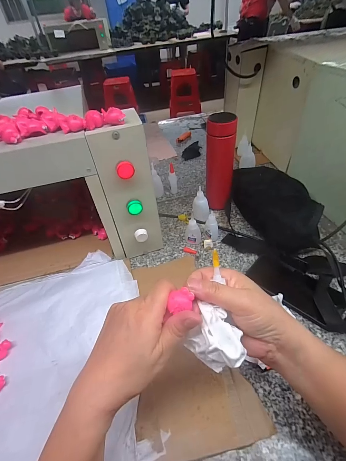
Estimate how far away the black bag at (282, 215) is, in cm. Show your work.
Opposite edges: (241, 168), (317, 247)
Real size ≈ 24.9 cm
Size in the image = sqrt((317 - 241)^2 + (247 - 168)^2) = 110 px
Focal length ≈ 240 px
Depth = focal length * real size / size in the image = 240 * 24.9 / 110 = 54.3 cm
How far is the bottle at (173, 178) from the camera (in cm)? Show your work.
Opposite edges: (169, 163), (175, 194)
Real size ≈ 8.7 cm
Size in the image = sqrt((175 - 169)^2 + (194 - 163)^2) = 32 px
Depth = focal length * real size / size in the image = 240 * 8.7 / 32 = 65.2 cm
